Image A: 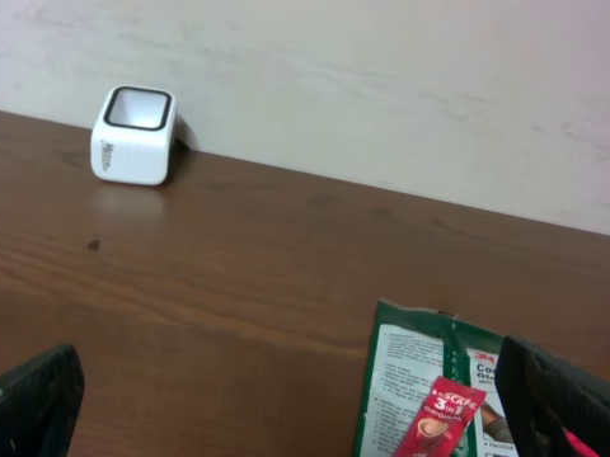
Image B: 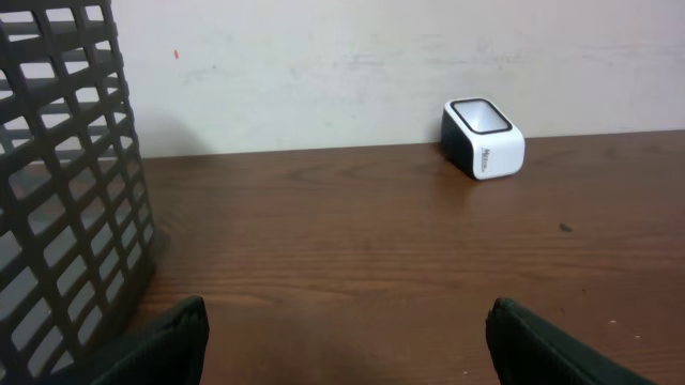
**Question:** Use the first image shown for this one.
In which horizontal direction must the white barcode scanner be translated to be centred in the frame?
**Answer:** right

